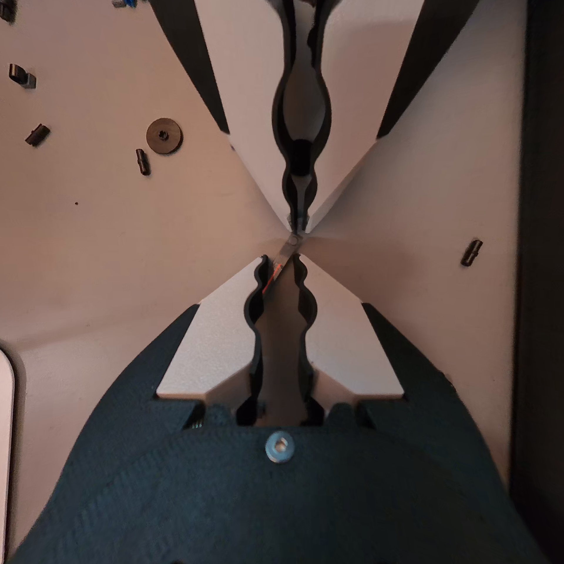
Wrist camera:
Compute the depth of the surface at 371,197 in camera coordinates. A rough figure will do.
about 15 cm

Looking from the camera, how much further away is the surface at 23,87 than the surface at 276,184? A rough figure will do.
about 6 cm

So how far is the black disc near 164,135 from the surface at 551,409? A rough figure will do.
about 28 cm

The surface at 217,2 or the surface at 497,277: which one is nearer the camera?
the surface at 217,2

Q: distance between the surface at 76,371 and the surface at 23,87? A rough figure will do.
about 20 cm

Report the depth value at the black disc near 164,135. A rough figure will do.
about 16 cm

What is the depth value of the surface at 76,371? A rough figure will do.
about 16 cm

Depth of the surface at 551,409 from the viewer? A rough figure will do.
about 13 cm

